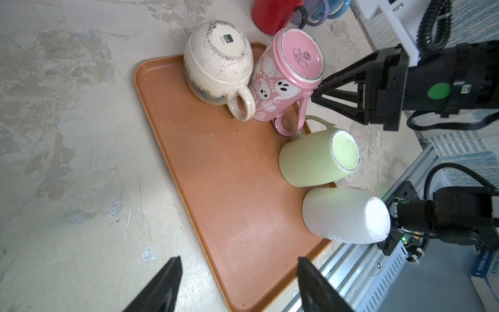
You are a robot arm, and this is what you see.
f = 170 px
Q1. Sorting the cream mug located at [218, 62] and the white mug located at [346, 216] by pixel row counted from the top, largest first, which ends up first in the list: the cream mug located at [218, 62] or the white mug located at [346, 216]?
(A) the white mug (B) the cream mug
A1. (A)

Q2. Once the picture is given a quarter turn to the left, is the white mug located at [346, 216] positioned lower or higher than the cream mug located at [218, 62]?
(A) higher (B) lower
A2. (A)

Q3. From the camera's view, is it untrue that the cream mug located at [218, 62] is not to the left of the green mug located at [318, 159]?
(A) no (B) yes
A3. (B)

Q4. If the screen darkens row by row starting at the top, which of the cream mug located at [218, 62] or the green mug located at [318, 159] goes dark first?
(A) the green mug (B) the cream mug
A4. (B)

